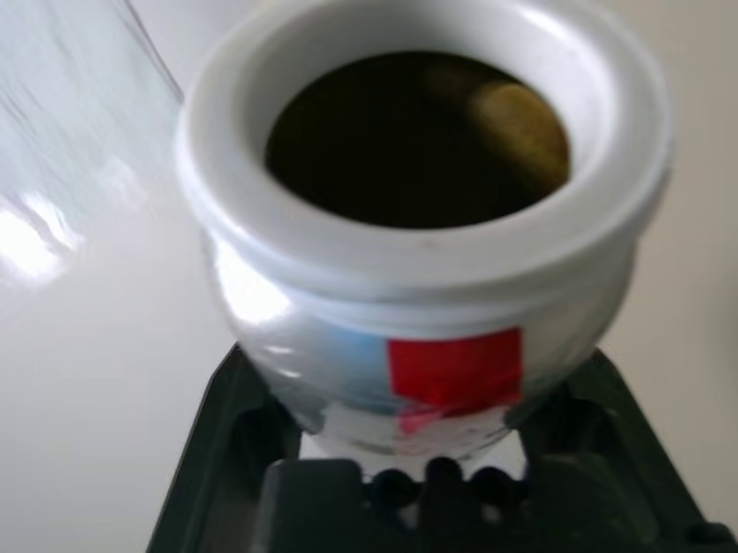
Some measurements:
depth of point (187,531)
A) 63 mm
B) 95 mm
A)
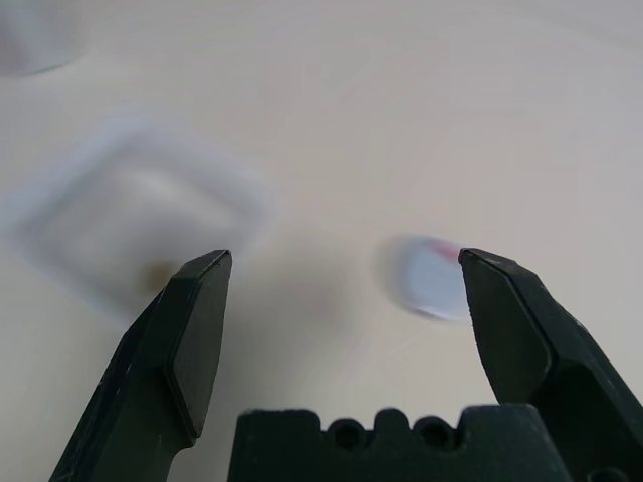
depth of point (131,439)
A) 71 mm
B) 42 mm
A)
